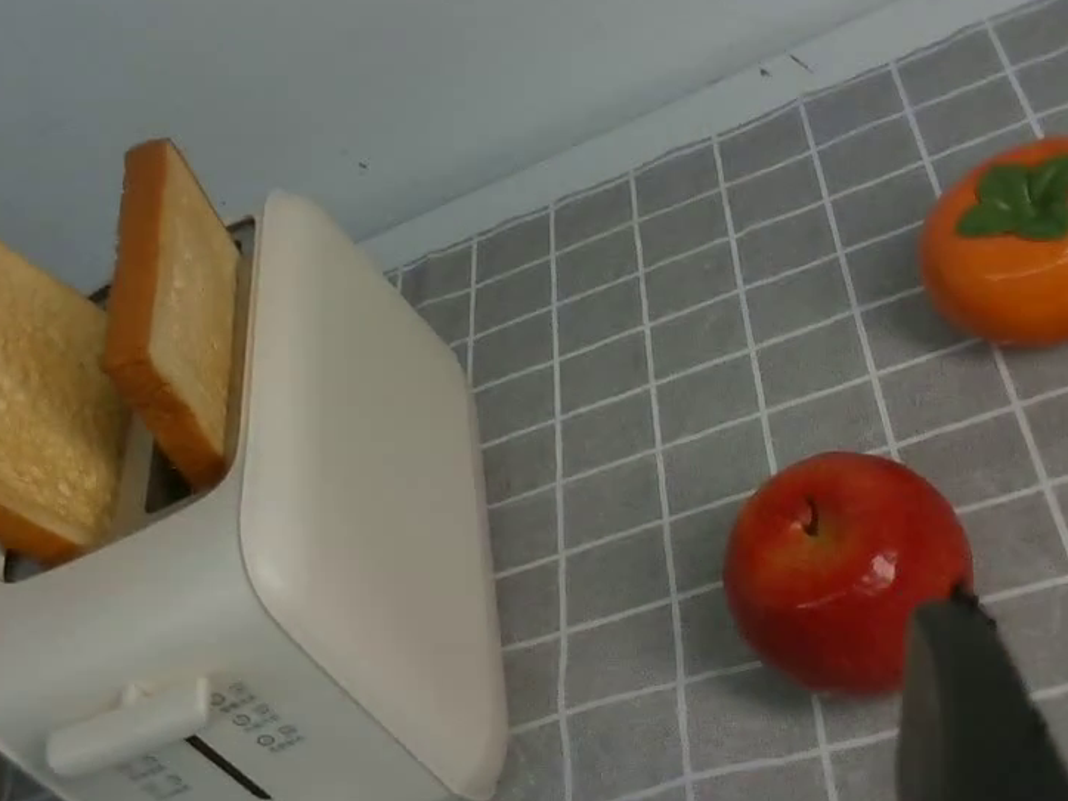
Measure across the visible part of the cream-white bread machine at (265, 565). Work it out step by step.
Physical span ≈ 16.7 cm
Opposite edges: (127, 455), (503, 756)
Span in the image = √((503 − 127)² + (756 − 455)²) = 482 px
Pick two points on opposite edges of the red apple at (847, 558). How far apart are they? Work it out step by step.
Physical span ≈ 7.6 cm
Opposite edges: (771, 664), (911, 471)
Span in the image = √((911 − 771)² + (664 − 471)²) = 238 px
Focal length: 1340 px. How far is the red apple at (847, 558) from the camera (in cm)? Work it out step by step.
Depth = focal length × physical span / span in the image = 1340 × 7.6 / 238 = 42.8 cm
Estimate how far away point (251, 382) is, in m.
0.444
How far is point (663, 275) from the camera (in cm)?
64.8
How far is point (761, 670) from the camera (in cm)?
48.2
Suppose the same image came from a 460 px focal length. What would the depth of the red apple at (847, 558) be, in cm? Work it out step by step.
Depth = focal length × physical span / span in the image = 460 × 7.6 / 238 = 14.7 cm
